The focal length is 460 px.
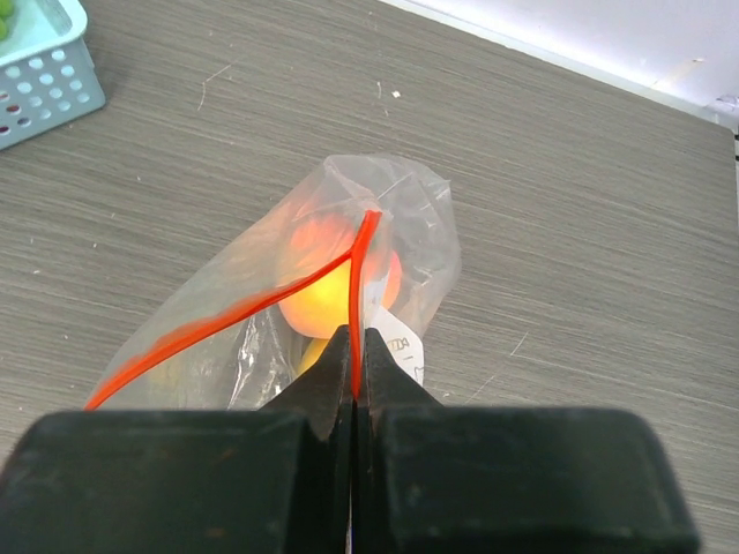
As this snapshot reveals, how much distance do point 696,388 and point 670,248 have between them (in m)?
0.14

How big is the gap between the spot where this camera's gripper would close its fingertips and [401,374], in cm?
5.0

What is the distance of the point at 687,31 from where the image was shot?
462mm

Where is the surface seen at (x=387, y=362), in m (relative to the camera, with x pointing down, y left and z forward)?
(0.019, -0.006, 0.109)

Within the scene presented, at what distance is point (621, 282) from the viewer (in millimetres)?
431

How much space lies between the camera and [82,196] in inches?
13.69

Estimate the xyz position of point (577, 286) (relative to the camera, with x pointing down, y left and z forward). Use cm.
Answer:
(0.4, -19.9, 41.9)

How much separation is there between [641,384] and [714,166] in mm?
276

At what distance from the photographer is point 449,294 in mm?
390

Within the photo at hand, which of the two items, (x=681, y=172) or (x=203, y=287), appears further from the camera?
(x=681, y=172)

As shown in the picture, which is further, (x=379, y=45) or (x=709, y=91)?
(x=709, y=91)

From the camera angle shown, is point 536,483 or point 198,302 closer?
point 536,483

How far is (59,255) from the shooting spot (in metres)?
0.33

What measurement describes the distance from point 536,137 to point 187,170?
0.34 meters

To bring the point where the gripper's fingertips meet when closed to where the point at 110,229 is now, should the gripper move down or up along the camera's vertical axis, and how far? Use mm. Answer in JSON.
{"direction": "up", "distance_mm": 59}

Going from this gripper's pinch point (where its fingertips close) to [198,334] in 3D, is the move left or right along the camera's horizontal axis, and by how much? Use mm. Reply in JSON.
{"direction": "left", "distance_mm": 119}

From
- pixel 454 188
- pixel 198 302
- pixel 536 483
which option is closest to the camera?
pixel 536 483

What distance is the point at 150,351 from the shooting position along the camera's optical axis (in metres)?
0.33

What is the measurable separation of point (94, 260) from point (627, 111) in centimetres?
54.4

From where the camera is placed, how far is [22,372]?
308mm

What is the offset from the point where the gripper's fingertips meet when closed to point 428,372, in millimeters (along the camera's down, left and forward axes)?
(55, -55, 218)

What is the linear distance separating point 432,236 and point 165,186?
22.3 centimetres

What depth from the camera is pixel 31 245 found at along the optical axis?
33.1cm

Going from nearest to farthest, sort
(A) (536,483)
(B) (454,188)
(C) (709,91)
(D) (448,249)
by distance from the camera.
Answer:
(A) (536,483) < (D) (448,249) < (B) (454,188) < (C) (709,91)

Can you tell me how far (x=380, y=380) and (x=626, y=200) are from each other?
46.0cm

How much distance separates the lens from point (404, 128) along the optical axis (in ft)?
1.40

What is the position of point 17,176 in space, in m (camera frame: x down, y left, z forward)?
(-0.081, 0.263, 0.342)
